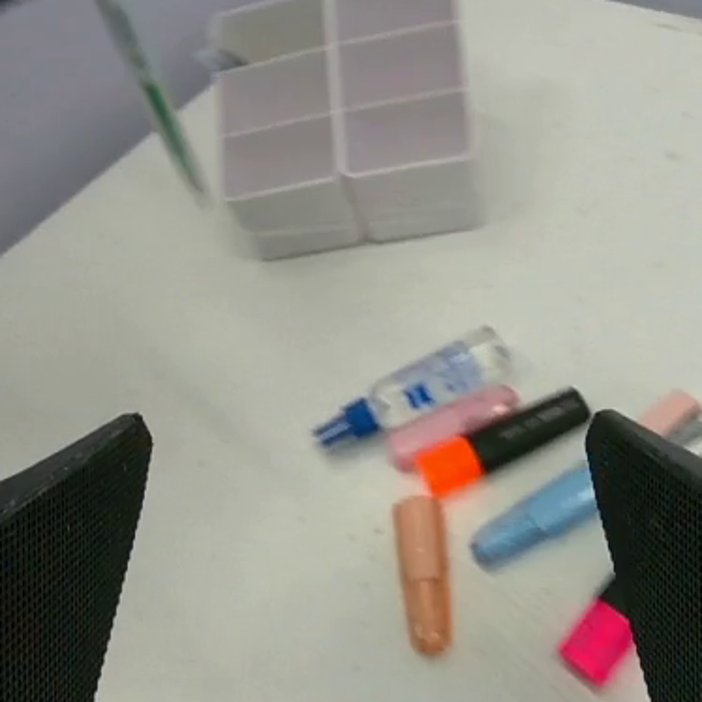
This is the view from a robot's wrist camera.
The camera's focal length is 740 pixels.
the small blue-capped bottle at (470,363) span across (meters) = 0.030
camera depth of the small blue-capped bottle at (470,363) (meters) = 0.453
the small blue-capped bottle at (470,363) measured length (meters) = 0.129
